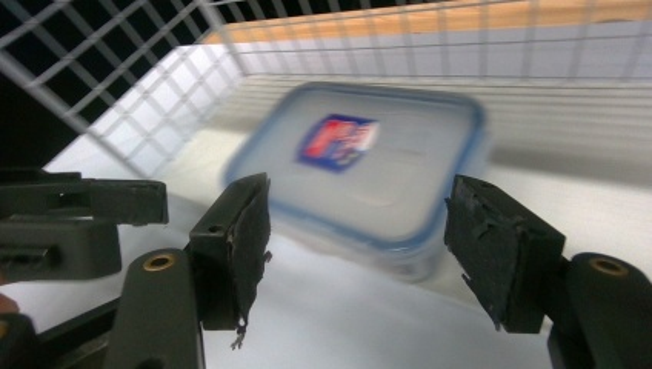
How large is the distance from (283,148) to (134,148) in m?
0.276

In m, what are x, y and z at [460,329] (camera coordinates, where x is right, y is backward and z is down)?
(0.064, -0.159, 0.070)

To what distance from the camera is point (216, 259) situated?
0.230ft

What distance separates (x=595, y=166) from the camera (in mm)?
169

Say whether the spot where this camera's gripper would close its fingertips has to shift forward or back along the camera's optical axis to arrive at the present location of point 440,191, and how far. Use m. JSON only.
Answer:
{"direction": "forward", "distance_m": 0.020}

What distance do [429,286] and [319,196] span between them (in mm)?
76

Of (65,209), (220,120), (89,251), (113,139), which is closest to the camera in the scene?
(89,251)

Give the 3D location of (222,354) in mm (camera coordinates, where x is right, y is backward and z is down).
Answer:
(-59, -191, 98)

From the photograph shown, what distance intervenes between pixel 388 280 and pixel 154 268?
14.1 cm

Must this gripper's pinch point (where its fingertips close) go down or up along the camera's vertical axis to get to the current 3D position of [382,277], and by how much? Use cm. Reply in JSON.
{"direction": "down", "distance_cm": 4.6}

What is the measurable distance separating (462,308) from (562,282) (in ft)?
0.361

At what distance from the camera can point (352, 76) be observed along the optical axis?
291 mm

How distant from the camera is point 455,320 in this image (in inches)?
6.36

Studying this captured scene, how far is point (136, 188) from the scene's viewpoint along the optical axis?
0.177 meters

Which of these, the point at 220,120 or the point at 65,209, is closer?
the point at 65,209

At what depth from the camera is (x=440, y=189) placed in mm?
133

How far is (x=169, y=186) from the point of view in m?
0.284

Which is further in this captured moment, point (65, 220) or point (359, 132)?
point (359, 132)

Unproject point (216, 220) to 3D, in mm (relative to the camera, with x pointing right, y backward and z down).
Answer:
(-24, -74, 8)

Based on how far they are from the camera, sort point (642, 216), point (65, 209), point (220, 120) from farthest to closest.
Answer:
point (220, 120) → point (65, 209) → point (642, 216)

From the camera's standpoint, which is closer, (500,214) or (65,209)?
(500,214)

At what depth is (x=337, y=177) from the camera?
0.507 ft

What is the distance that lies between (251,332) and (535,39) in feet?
0.893

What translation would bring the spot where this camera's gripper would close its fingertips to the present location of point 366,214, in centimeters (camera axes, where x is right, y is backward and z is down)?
(0.8, -2.5, 0.6)

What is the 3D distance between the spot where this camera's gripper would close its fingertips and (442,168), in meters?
0.049

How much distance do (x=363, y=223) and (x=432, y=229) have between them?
2.7 cm

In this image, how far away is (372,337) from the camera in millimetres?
170
